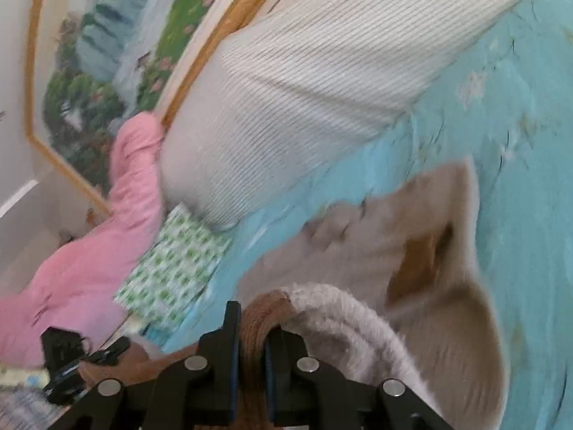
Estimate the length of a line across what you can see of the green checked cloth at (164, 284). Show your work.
Physical size ≈ 32.7 cm
Edges: (142, 318), (204, 225)
Size in the image = √((204 - 142)² + (318 - 225)²) = 112 px
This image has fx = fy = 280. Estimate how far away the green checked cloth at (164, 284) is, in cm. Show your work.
Depth = focal length × physical size / size in the image = 280 × 32.7 / 112 = 81.8 cm
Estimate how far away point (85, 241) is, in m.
0.772
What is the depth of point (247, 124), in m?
0.590
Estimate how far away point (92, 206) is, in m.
1.606
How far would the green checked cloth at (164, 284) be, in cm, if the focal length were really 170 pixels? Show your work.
Depth = focal length × physical size / size in the image = 170 × 32.7 / 112 = 49.6 cm
